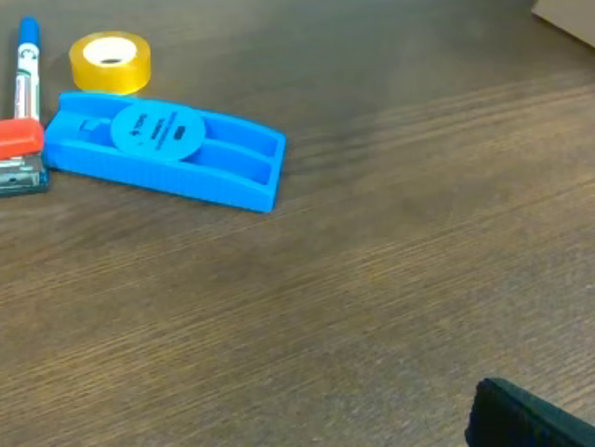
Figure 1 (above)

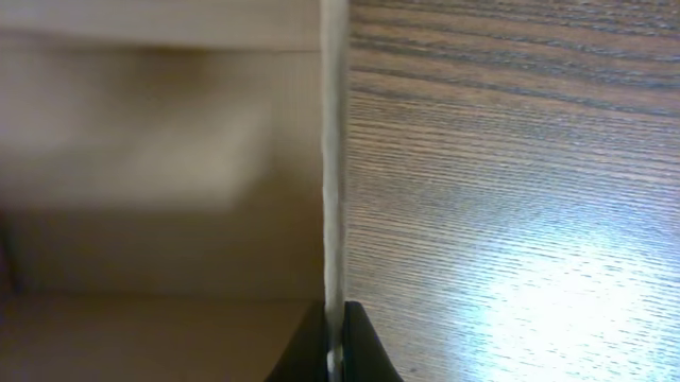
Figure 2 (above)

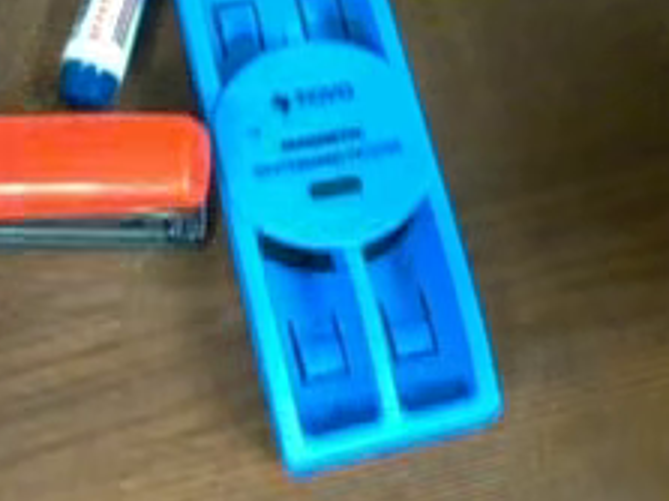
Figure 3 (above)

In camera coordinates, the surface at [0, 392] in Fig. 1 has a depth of 21.0 centimetres.
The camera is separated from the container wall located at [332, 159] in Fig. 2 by 17.2 centimetres.
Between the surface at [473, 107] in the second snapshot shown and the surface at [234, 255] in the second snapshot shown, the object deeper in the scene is the surface at [234, 255] in the second snapshot shown.
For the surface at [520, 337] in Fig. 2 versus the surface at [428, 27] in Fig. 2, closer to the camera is the surface at [428, 27] in Fig. 2.
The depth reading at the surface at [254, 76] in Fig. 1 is 39.1 centimetres.
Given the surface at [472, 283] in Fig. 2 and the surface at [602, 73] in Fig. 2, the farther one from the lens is the surface at [472, 283] in Fig. 2.
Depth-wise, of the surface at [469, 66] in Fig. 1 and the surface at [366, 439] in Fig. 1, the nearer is the surface at [366, 439] in Fig. 1.
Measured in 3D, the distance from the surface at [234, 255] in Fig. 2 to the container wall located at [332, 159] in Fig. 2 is 8.1 centimetres.
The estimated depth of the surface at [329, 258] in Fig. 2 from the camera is 18.9 centimetres.
